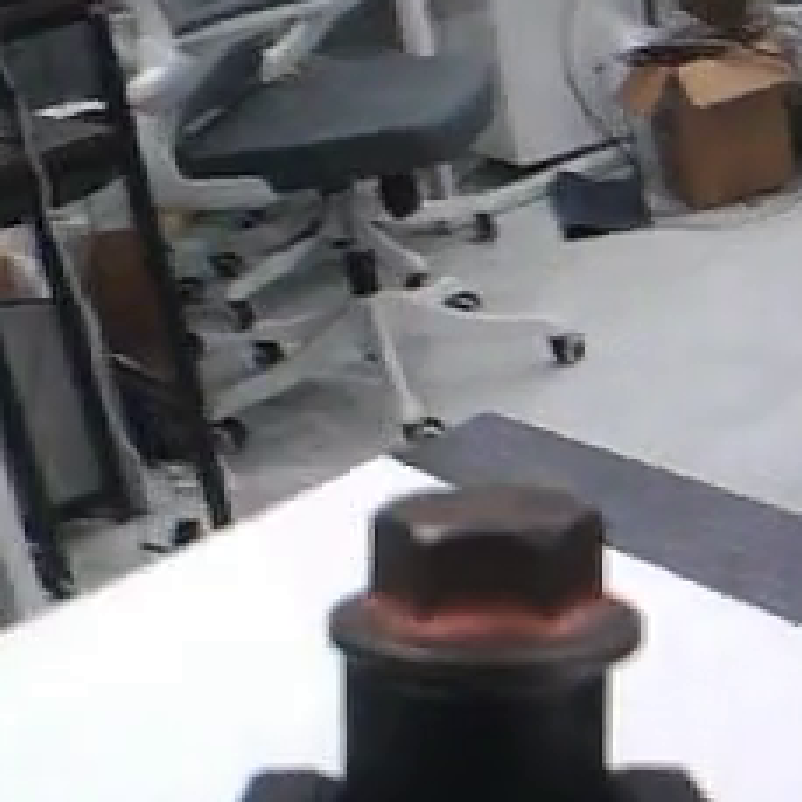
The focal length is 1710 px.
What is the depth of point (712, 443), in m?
2.600
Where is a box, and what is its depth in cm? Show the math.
Position in the image: (716, 106)
Endpoints: (702, 59), (725, 201)
Span in pixels = sqrt((725 - 702)^2 + (201 - 59)^2) = 144 px
Actual span ≈ 30.7 cm
Distance from the camera = focal length * actual span / span in pixels = 1710 * 30.7 / 144 = 364.6 cm
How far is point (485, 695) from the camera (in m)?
0.104
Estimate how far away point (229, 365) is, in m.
3.221
